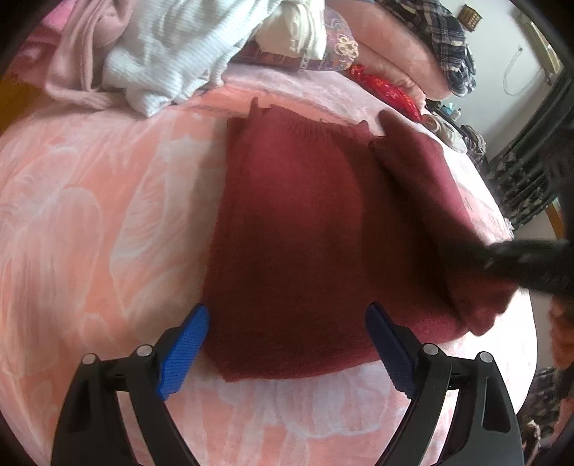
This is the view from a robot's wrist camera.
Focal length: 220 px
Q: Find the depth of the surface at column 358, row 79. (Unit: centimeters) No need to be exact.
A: ~53 cm.
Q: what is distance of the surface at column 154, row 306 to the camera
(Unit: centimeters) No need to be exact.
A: ~12 cm.
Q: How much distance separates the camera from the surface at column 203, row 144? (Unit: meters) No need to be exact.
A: ~0.20 m.
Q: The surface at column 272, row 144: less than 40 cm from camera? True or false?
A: True.
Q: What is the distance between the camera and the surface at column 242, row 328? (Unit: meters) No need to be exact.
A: ~0.12 m.
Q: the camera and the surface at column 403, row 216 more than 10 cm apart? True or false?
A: True.
